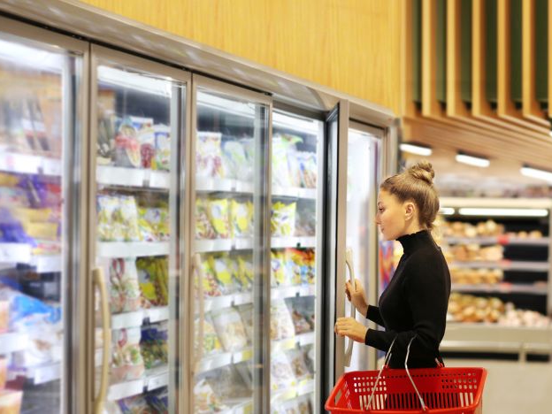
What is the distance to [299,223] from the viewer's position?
3995 millimetres

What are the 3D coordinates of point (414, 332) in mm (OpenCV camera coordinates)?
(483, 437, 2692)

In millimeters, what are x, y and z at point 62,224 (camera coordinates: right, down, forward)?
(-670, 54, 2413)

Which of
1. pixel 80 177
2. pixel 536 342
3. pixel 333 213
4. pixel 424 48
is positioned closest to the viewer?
pixel 80 177

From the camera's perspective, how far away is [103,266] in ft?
9.10

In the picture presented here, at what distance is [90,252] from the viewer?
243 centimetres

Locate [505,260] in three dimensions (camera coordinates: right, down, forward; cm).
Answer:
(334, 78, 1122)

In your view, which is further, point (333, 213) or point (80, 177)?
point (333, 213)

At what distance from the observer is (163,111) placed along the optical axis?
2.95 metres

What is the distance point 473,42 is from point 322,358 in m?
3.22

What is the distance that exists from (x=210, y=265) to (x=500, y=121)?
3571mm

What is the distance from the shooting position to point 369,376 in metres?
2.86

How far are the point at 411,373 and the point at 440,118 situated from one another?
3607 mm

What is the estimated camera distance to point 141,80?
2769 millimetres

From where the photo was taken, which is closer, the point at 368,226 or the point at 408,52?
the point at 368,226

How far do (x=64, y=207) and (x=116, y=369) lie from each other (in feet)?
2.36

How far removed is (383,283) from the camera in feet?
15.7

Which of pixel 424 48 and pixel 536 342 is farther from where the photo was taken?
pixel 536 342

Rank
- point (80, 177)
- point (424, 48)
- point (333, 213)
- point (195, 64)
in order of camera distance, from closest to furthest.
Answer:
1. point (80, 177)
2. point (195, 64)
3. point (333, 213)
4. point (424, 48)

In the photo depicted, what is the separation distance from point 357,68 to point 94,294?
247 cm

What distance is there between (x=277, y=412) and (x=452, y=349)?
6999 mm

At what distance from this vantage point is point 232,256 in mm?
3444

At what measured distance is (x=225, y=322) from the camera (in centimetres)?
341
